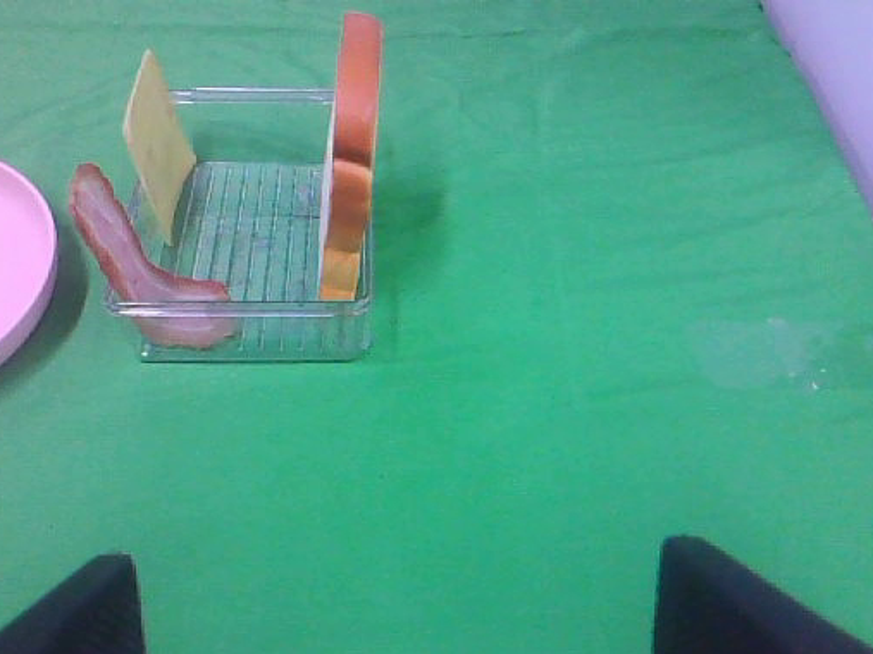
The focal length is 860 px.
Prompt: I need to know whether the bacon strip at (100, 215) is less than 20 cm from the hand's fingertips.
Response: no

